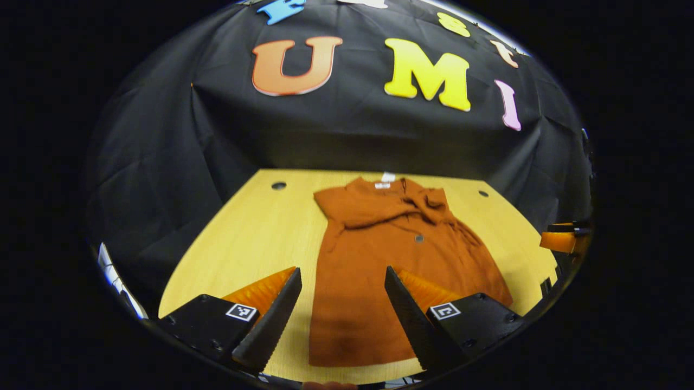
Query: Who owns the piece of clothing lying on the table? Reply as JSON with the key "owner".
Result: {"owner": "can't tell from the photo"}
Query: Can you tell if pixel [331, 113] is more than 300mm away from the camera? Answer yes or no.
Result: yes
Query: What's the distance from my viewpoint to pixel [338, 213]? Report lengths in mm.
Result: 385
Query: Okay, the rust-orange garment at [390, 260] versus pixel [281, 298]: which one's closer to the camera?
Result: pixel [281, 298]
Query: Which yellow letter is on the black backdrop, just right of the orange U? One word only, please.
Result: M
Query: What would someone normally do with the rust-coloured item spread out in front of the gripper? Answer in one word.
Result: Wear
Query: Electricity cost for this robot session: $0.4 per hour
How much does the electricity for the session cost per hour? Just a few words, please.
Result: $0.4 per hour
